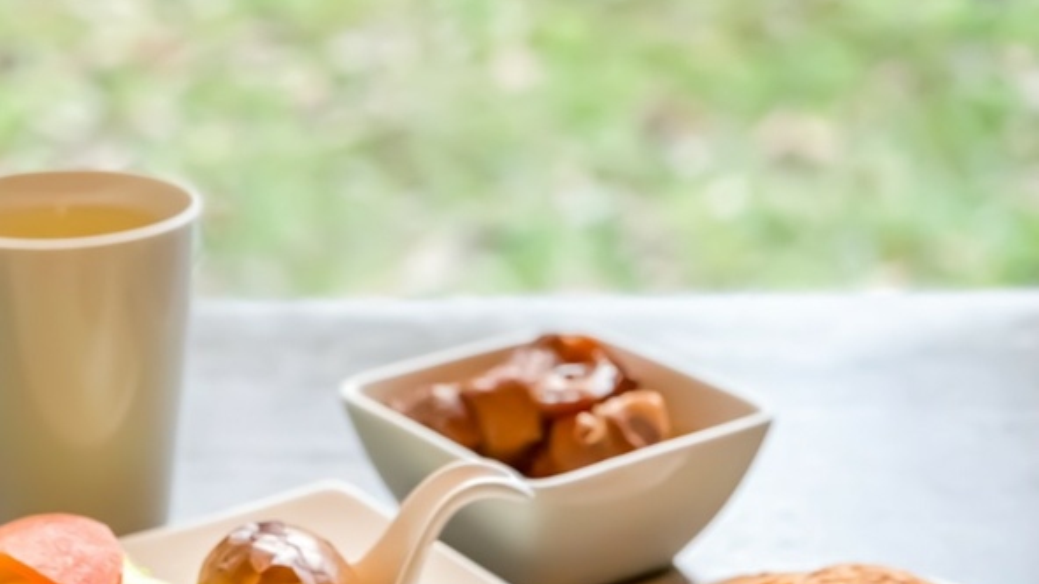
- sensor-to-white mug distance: 94.7 centimeters
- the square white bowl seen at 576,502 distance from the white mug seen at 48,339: 16.4 centimeters
